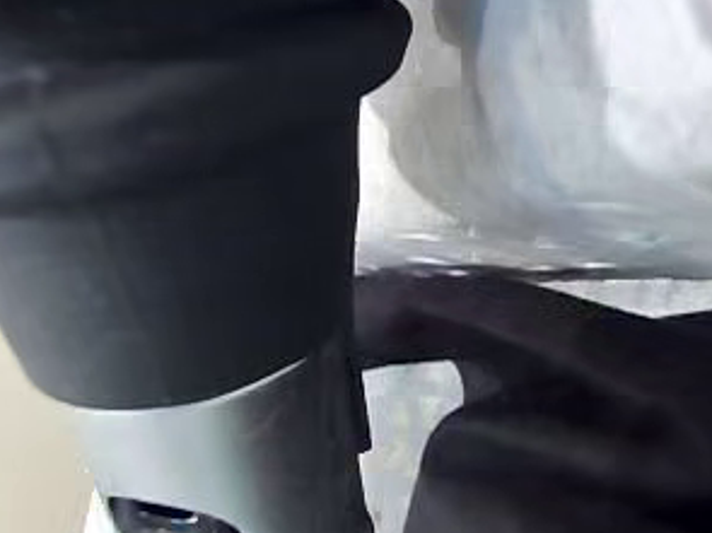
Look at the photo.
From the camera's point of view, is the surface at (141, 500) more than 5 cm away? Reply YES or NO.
YES.

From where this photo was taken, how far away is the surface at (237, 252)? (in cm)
Its depth is about 6.3 cm.

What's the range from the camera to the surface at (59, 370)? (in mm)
Roughly 73 mm.

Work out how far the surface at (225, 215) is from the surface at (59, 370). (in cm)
roughly 2.5 cm

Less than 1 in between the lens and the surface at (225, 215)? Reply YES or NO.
NO.

